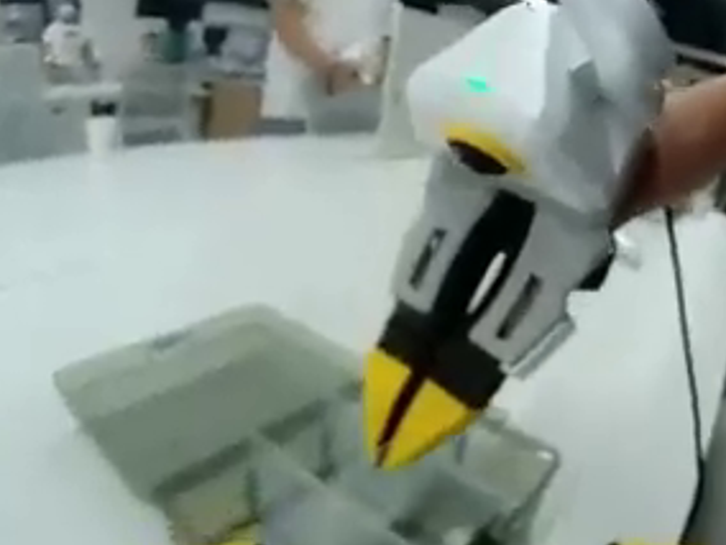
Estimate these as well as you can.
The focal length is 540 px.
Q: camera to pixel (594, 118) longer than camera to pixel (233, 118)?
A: no
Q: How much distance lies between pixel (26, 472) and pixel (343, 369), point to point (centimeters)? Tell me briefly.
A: About 20.5 cm apart.
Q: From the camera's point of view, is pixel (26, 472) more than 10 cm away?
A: yes
